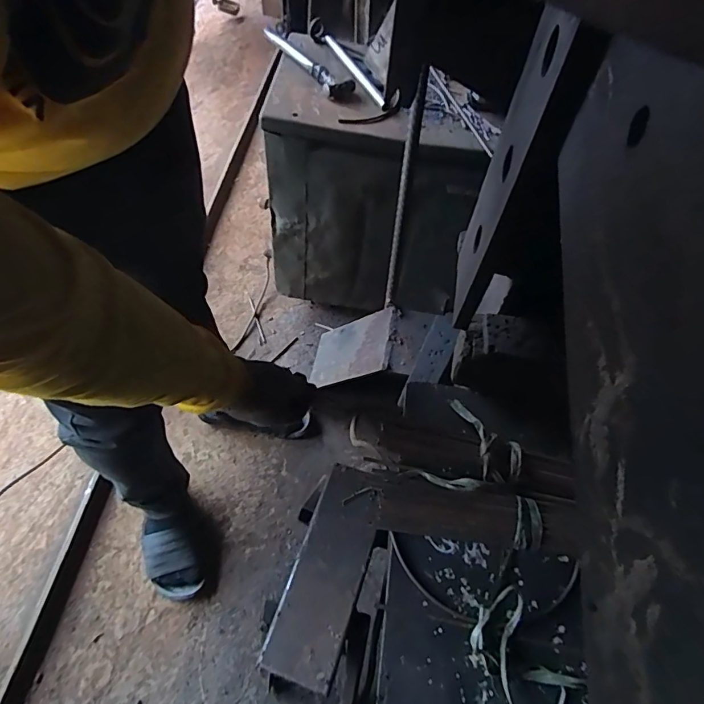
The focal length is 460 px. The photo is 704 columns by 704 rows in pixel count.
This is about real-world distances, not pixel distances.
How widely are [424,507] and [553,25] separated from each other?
494mm

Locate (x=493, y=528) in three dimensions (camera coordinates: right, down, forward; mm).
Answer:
(175, 219, 564)

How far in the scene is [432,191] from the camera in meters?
0.867

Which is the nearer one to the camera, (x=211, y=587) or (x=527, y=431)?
(x=527, y=431)

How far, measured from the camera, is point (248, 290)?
1.269 metres

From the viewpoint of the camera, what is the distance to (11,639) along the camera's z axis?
81.3 centimetres

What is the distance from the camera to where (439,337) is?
87.8 cm

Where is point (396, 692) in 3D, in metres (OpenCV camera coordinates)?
(0.047, 0.358, 0.480)

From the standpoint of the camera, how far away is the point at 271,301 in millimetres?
1244

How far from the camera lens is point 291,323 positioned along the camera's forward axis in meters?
1.217

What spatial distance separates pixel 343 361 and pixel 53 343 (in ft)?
2.363

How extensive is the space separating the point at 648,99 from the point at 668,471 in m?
0.166

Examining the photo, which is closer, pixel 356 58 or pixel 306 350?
pixel 356 58

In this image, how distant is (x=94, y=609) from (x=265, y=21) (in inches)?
88.18

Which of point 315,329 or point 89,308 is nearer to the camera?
point 89,308

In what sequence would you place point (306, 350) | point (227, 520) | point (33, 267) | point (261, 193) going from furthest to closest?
1. point (261, 193)
2. point (306, 350)
3. point (227, 520)
4. point (33, 267)

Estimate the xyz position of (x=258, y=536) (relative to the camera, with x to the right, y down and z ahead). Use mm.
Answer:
(-190, 375, 925)

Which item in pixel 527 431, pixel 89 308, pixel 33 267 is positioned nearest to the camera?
pixel 33 267

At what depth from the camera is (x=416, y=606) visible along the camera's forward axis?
1.709 ft

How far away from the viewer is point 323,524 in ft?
2.171

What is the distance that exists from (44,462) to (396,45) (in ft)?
3.451

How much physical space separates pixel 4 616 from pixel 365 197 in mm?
1037

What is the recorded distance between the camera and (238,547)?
911mm
